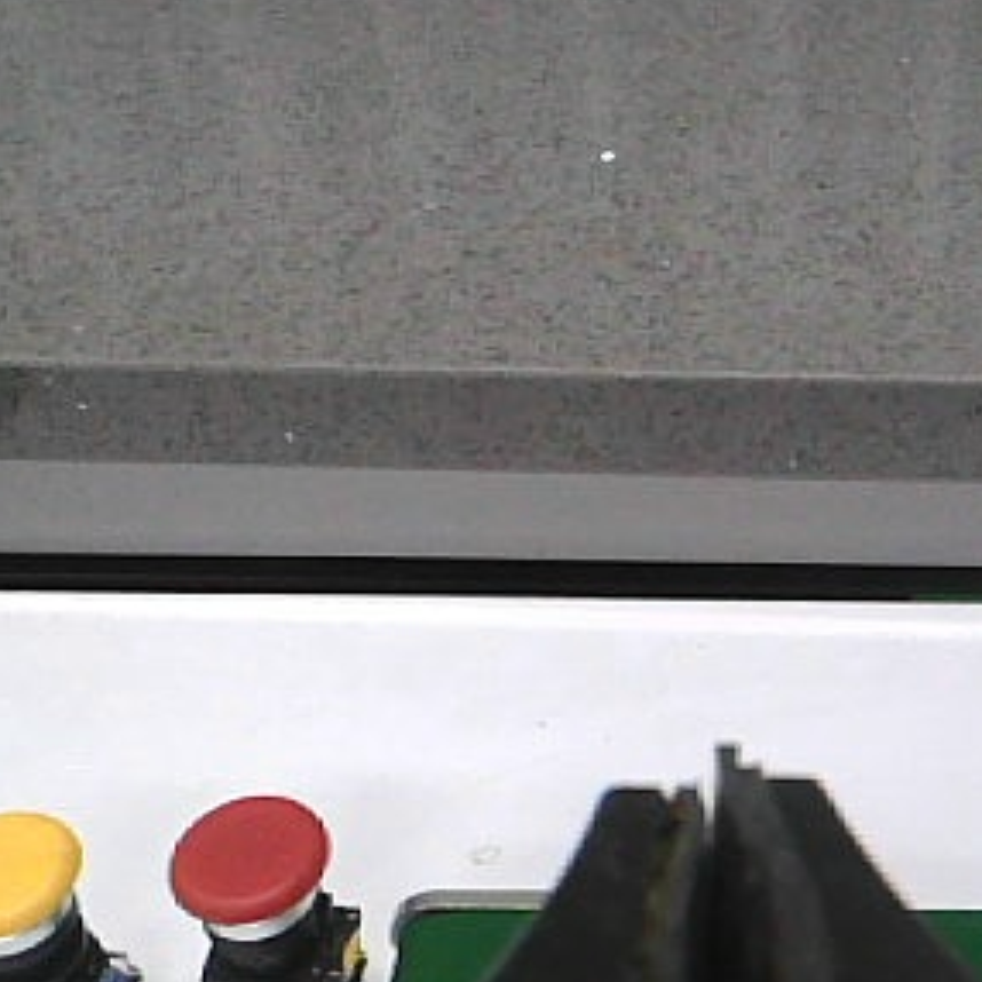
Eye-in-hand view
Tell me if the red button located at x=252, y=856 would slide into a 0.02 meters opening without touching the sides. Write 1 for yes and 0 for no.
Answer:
0
